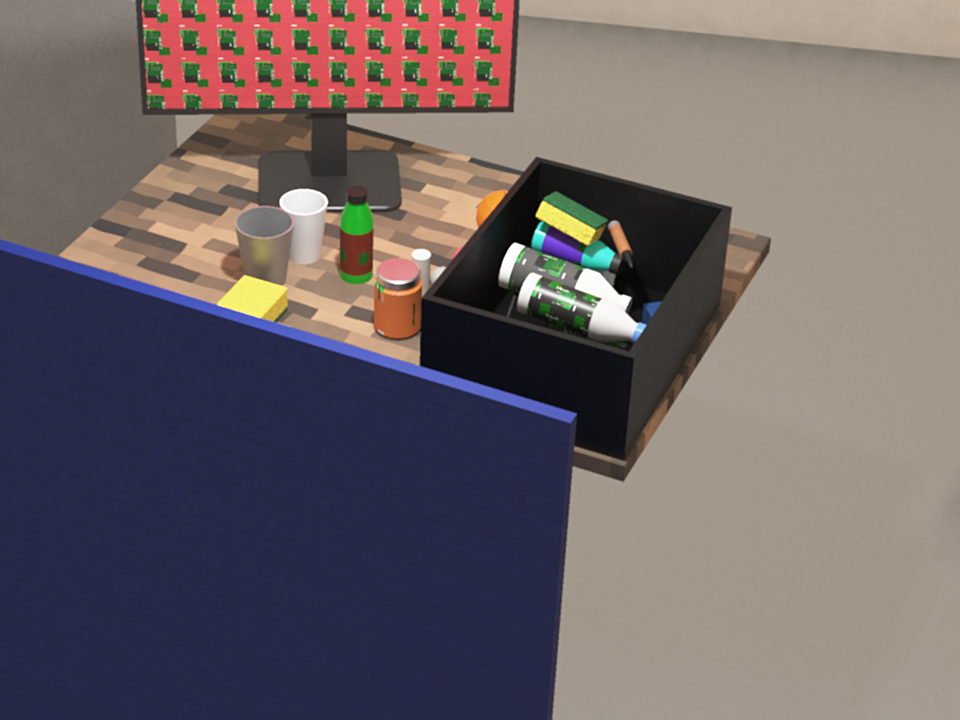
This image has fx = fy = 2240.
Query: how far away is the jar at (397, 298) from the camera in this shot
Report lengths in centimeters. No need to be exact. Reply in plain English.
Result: 312 centimetres.
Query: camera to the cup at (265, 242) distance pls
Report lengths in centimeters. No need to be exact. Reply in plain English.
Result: About 319 centimetres from the camera.
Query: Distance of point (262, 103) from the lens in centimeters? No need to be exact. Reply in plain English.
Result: About 340 centimetres from the camera.
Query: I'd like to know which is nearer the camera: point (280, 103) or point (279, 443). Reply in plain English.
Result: Point (279, 443) sits closer.
